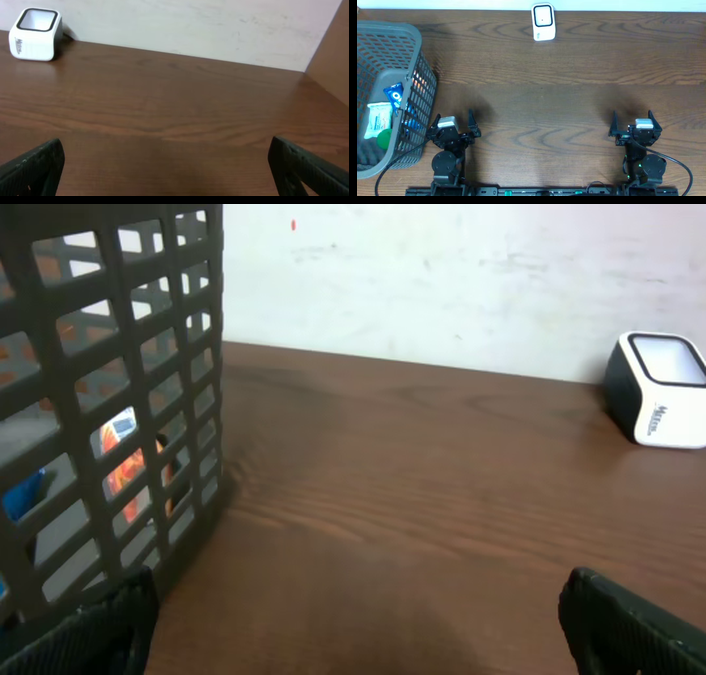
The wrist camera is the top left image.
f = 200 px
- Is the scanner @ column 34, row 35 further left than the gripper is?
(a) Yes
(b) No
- (a) Yes
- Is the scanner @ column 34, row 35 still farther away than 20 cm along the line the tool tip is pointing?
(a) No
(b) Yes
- (b) Yes
